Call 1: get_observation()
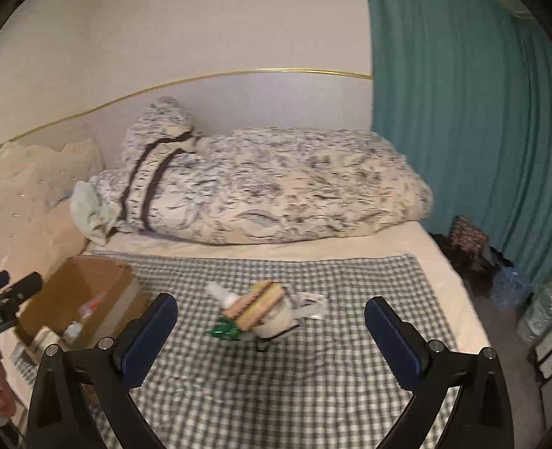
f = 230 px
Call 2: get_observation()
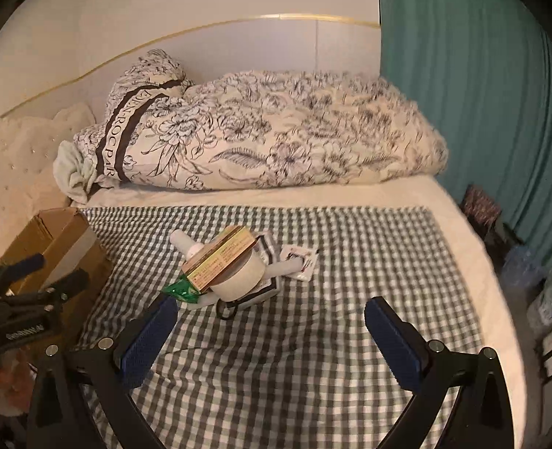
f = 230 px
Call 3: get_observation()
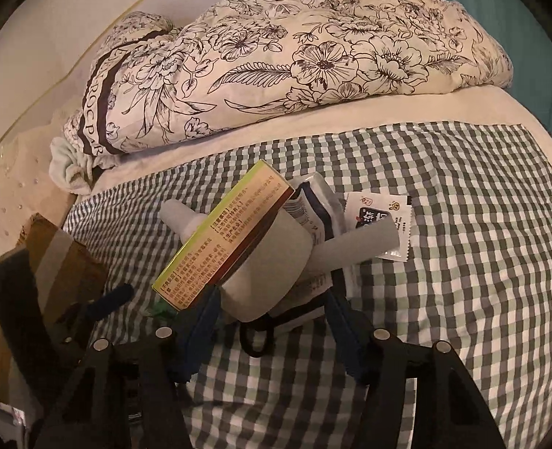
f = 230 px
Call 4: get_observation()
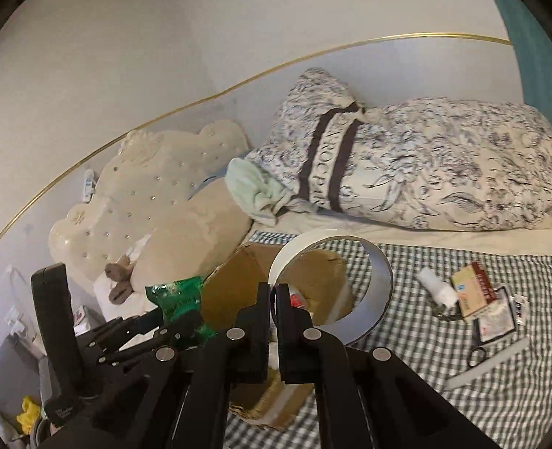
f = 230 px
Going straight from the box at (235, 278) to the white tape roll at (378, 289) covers 34.5 centimetres.
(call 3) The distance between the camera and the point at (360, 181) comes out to 22.1 centimetres.
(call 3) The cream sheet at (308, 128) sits 30.9 centimetres from the camera.
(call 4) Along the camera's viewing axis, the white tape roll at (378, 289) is 15.8 centimetres out.
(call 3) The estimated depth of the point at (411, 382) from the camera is 10.6 centimetres.
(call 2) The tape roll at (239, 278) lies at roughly 26.9 centimetres from the camera.
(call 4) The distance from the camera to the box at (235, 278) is 45.5 centimetres.
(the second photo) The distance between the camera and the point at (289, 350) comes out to 25.7 centimetres.
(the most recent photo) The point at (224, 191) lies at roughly 84.4 centimetres from the camera.
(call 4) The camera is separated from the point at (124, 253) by 105.7 centimetres.
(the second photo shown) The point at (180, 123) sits 51.2 centimetres from the camera.
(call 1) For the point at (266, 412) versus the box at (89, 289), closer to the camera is the point at (266, 412).
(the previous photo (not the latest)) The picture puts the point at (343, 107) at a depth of 31.6 centimetres.
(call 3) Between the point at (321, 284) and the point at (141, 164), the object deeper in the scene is the point at (141, 164).
